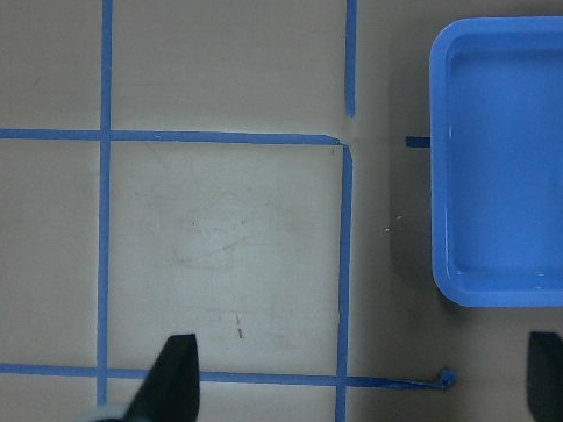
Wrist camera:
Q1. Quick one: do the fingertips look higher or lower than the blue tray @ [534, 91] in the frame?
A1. lower

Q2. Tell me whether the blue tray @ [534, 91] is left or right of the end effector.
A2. right

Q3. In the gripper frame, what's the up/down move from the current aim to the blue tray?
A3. up by 2.7 inches

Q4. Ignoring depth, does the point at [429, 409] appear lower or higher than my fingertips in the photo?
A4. lower

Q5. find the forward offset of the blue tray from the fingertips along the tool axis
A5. 14.8 inches

